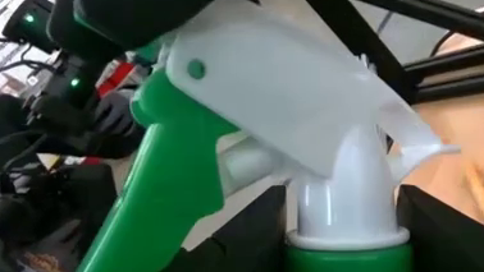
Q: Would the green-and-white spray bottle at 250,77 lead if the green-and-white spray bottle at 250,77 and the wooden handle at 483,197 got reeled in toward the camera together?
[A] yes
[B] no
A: A
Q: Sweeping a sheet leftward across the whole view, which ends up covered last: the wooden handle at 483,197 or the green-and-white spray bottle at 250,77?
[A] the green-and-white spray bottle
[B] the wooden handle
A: A
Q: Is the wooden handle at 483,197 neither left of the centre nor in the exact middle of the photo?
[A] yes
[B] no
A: A
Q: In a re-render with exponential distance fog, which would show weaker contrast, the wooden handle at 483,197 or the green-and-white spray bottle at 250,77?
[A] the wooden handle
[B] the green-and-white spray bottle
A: A
